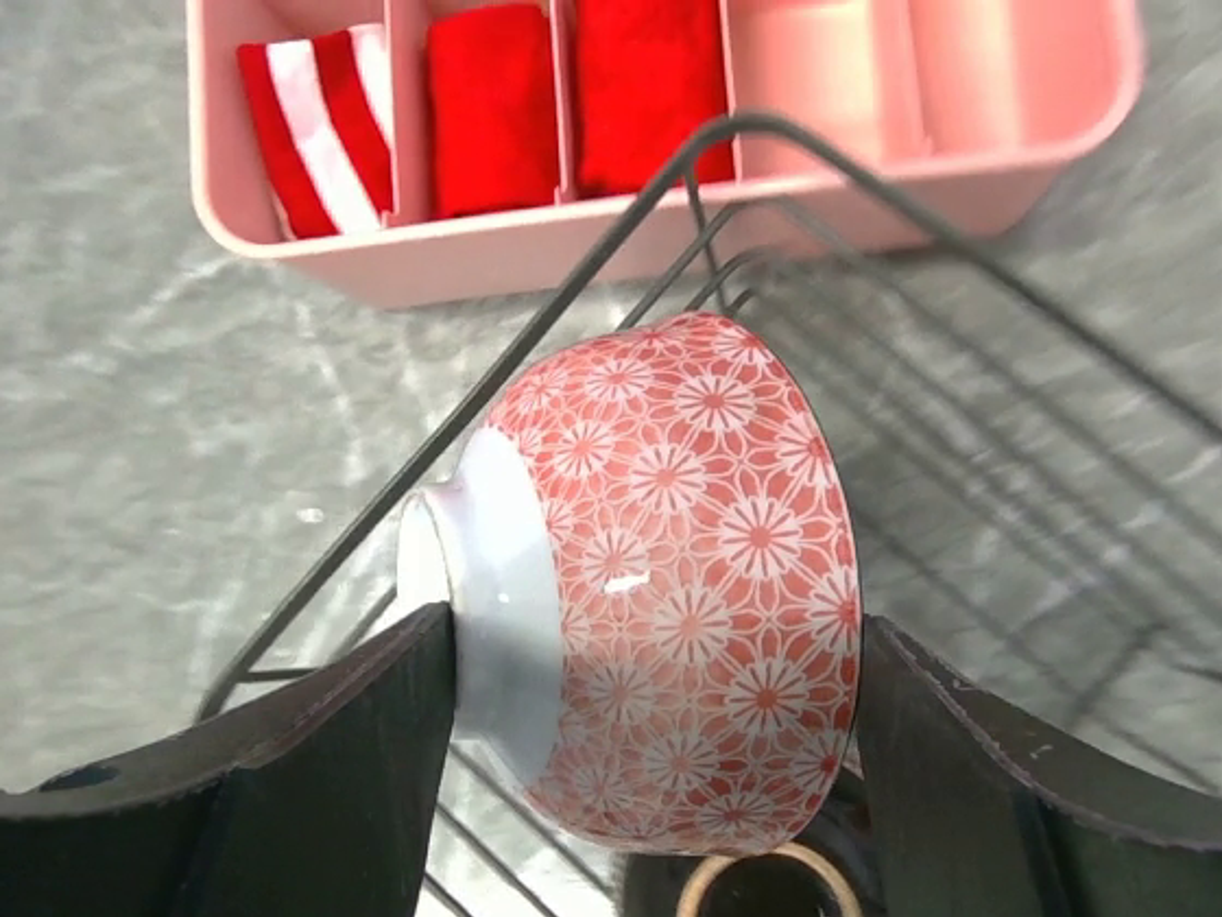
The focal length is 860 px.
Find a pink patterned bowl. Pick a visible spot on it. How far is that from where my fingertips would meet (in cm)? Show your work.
Where the fingertips would meet: pixel (661, 631), depth ≈ 14.9 cm
Pink patterned bowl: pixel (699, 592), depth ≈ 13.0 cm
Ahead = object depth - fingertip depth = 13.0 - 14.9 = -1.9 cm
Right of the fingertips ≈ 0.7 cm
Down from the fingertips ≈ -0.8 cm
Total distance = √(ahead² + right² + down²) = √((-1.9)² + 0.7² + (-0.8)²) = 2.2 cm
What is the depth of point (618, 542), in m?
0.133
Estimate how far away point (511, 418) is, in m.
0.150
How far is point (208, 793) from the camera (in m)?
0.070
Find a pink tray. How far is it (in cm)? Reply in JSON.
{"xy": [544, 241], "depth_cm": 29.0}
